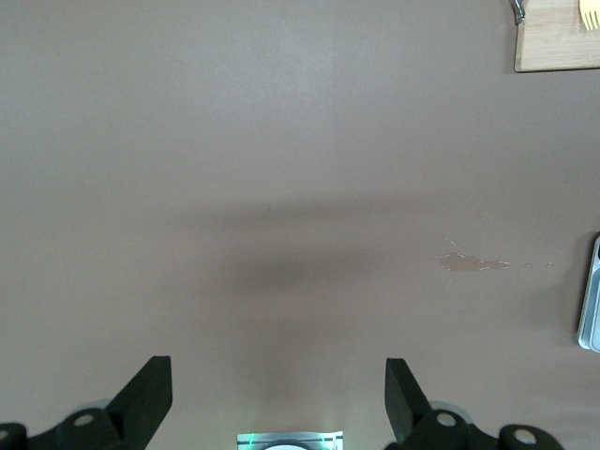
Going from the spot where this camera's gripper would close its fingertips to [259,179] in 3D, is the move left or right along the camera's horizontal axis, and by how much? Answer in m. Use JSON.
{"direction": "left", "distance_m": 0.054}

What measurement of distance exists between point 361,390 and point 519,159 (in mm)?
458

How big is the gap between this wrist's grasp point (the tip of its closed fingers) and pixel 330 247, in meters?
0.41

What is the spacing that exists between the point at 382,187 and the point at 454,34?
0.22m

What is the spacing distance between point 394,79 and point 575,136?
0.28m

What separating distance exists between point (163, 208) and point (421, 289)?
16.72 inches

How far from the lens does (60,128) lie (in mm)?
514

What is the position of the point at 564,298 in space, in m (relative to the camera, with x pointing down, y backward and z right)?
(0.115, -0.594, 0.432)

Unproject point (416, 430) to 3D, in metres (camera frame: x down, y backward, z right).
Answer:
(0.058, -0.103, 0.033)

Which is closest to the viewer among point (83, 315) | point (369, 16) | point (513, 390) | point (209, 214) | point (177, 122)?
point (369, 16)

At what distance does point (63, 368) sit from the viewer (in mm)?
626

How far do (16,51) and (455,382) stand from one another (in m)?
0.84

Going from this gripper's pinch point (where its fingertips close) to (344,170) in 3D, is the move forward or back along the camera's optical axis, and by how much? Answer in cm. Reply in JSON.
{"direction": "forward", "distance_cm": 36.9}

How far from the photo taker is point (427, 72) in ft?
1.63

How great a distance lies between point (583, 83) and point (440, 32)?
217 millimetres

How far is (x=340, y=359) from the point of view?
24.55 inches

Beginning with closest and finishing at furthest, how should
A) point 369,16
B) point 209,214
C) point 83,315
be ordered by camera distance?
1. point 369,16
2. point 209,214
3. point 83,315

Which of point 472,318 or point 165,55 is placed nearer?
point 165,55

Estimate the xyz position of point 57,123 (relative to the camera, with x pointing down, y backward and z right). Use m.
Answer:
(-0.150, -0.512, -0.349)

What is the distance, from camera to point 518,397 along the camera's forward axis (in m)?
0.65

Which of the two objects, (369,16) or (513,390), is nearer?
(369,16)

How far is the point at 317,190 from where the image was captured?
542 mm

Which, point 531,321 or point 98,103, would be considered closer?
point 98,103

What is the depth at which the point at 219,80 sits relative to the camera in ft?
1.63

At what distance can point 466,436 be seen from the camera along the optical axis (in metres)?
0.10

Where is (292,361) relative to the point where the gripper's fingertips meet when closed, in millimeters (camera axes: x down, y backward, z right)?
(165, -460, -7)

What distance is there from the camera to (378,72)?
496 millimetres
